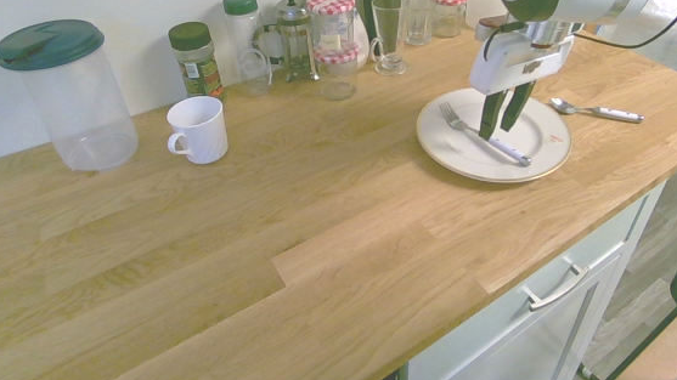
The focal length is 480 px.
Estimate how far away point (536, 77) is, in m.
0.71
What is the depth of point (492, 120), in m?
0.72
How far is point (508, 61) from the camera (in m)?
0.64
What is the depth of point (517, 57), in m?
0.65
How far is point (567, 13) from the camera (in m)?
0.51
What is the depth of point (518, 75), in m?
0.67
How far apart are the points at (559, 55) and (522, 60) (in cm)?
9.9
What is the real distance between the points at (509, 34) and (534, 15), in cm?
12.8
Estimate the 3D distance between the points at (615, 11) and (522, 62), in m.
0.16
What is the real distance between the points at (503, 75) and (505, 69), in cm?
1.0
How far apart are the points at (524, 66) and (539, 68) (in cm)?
4.5
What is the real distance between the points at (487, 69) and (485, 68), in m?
0.004
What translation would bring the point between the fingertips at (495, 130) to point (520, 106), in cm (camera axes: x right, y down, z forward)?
3.7, -3.8, -1.4
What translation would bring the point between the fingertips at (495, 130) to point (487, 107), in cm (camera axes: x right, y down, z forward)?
-2.1, -3.5, -4.4
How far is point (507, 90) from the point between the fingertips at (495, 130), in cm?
9.1
